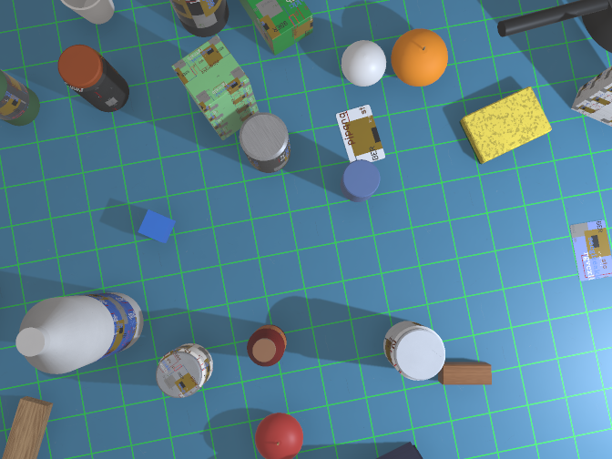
Compute the depth of the bottle at <267, 345> in camera coordinates. Answer in mm. 930
Estimate the distance between the camera and the box at <218, 86>. Answer in mm. 872
In this picture, how far from the camera is the spot at pixel <270, 350>? Answer in mm. 929
How far from the camera would you say the spot at pixel <569, 399> is? Answer in mm. 1042
How far does the camera sit from the spot at pixel <600, 239>? Answer in mm. 1056
What is the distance between the camera and the spot at pixel <496, 106>? Answer in mm. 1043
